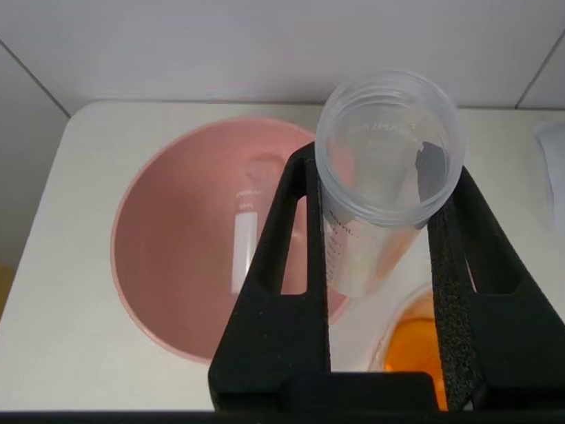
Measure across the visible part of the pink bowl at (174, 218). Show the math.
Real size ≈ 13.9 cm
Opposite edges: (143, 330), (241, 118)
Apparent size = √((241 - 143)² + (330 - 118)²) = 234 px
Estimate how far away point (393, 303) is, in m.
0.31
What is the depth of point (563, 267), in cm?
32.8
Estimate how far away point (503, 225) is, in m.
0.34
